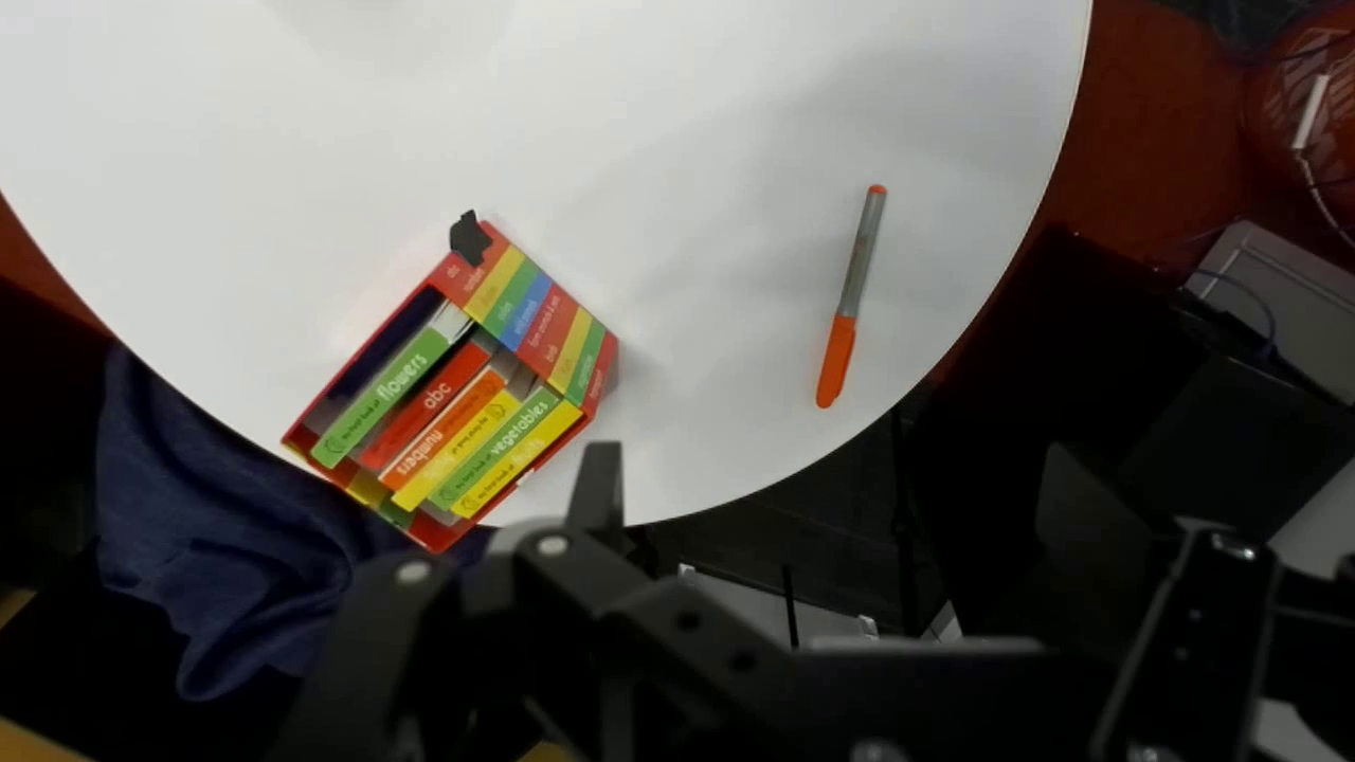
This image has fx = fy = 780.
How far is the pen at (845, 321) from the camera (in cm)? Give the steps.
Real size ≈ 13.7 cm
Edge pixels: (824, 407), (880, 185)
Apparent size = sqrt((880 - 824)^2 + (407 - 185)^2) = 229 px
Depth = focal length * real size / apparent size = 780 * 13.7 / 229 = 46.7 cm
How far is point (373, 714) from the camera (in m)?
0.083
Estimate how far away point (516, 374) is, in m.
0.390
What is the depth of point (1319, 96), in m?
0.932
